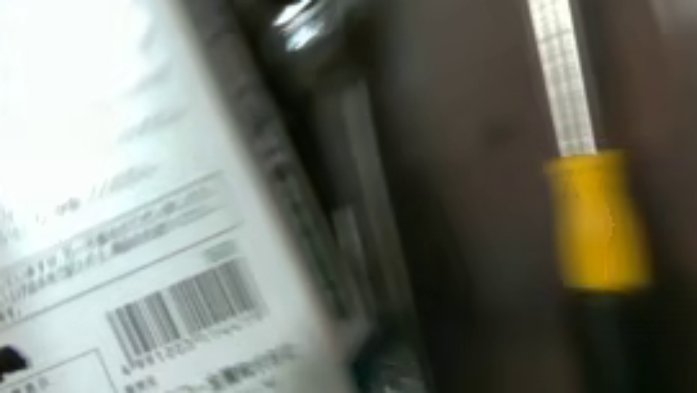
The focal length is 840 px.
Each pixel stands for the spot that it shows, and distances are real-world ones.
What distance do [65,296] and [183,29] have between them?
0.153 ft

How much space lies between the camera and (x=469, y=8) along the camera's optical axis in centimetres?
15.5

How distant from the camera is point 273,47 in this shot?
15.5 centimetres

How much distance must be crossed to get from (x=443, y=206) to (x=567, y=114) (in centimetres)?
3.0

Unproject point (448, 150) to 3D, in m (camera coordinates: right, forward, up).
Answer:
(0.020, 0.160, 0.009)

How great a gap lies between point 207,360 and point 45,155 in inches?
1.59

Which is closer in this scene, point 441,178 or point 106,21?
point 106,21

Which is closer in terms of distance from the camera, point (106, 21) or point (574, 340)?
point (106, 21)

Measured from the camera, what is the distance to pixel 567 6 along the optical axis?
15.1 cm

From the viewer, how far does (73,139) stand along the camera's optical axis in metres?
0.13

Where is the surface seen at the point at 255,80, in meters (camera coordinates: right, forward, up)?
(-0.014, 0.135, 0.019)

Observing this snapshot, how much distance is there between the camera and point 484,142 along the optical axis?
0.518 ft

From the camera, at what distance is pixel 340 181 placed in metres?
0.16

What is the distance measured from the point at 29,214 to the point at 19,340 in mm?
21

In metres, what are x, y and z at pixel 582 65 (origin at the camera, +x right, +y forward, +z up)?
(0.044, 0.151, 0.024)

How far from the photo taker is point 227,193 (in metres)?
0.13

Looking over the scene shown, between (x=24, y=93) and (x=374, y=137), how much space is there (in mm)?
62

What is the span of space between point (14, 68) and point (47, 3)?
11 millimetres

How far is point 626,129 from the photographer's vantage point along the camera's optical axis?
0.495 feet

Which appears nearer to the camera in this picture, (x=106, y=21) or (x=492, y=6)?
(x=106, y=21)

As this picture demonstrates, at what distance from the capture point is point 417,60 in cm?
15.9
